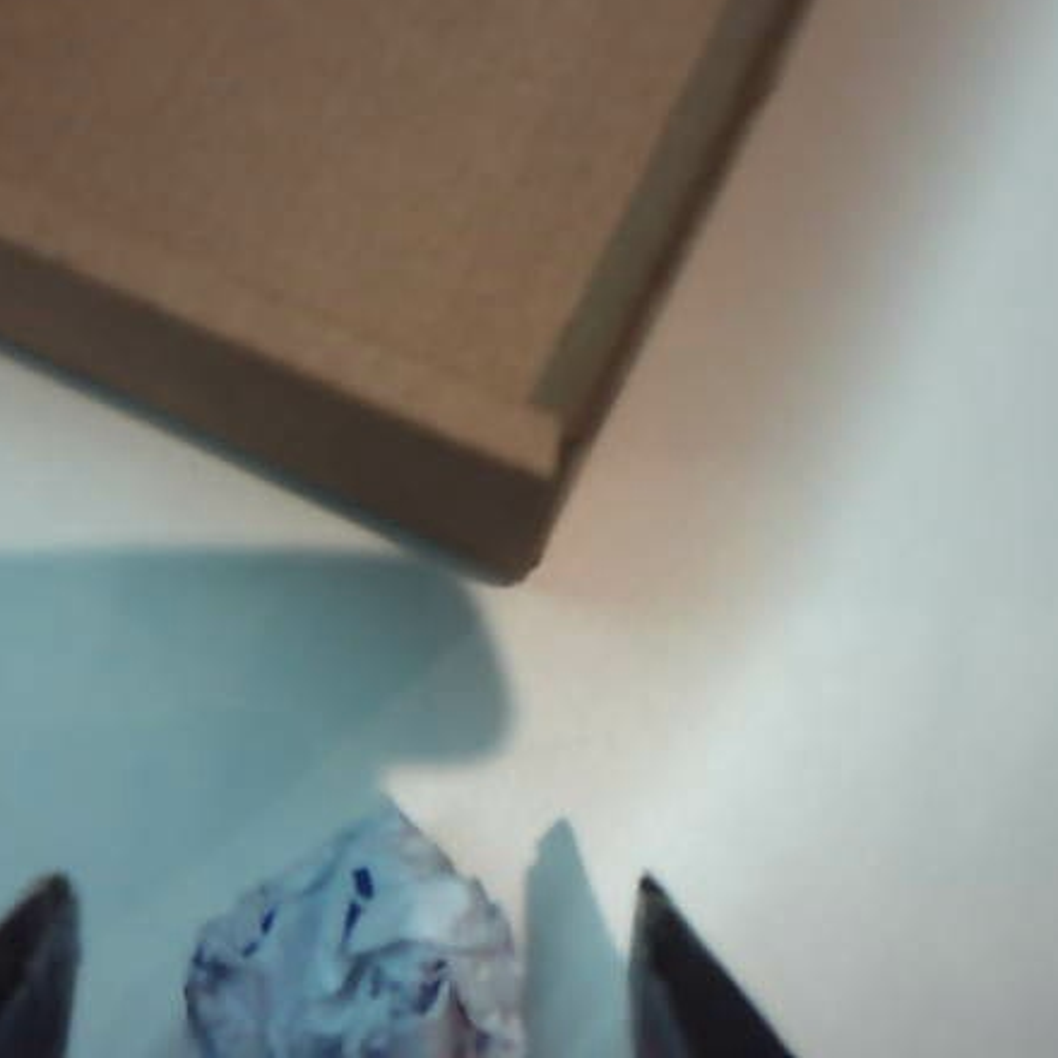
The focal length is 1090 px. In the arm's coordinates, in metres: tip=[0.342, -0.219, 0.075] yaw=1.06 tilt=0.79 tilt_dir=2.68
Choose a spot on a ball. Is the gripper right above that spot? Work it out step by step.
Ball: at (359, 965)
Where the gripper would land: (381, 897)
Error right in the picture ≈ -0.002 m
Error up in the picture ≈ -0.007 m
Picture right, in the arm's axes = (cos(yaw), sin(yaw)) = (cos(1.06), sin(1.06)) = (0.489, 0.872)
Picture up, in the arm's axes = (-sin(yaw), cos(yaw)) = (-0.872, 0.489)
Move = error right × picture right + error up × picture up = -0.002 × (0.489, 0.872) + (-0.007) × (-0.872, 0.489) = (0.005, -0.005) m
Target = tip + move = (0.342, -0.219) + (0.005, -0.005) = (0.347, -0.224) m
Length of the move = √(0.005² + (-0.005)²) = 0.007 m
Lined up (within 0.02 m)? 0.007 < 0.02, so yes
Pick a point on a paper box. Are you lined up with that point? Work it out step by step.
Paper box: at (390, 311)
Where the gripper would land: (381, 897)
Error right in the picture ≈ -0.003 m
Error up in the picture ≈ 0.074 m
Picture right, in the arm's axes = (cos(yaw), sin(yaw)) = (cos(1.06), sin(1.06)) = (0.489, 0.872)
Picture up, in the arm's axes = (-sin(yaw), cos(yaw)) = (-0.872, 0.489)
Move = error right × picture right + error up × picture up = -0.003 × (0.489, 0.872) + 0.074 × (-0.872, 0.489) = (-0.066, 0.034) m
Target = tip + move = (0.342, -0.219) + (-0.066, 0.034) = (0.276, -0.185) m
Length of the move = √((-0.066)² + 0.034²) = 0.074 m
Lined up (within 0.02 m)? 0.074 ≥ 0.02, so no
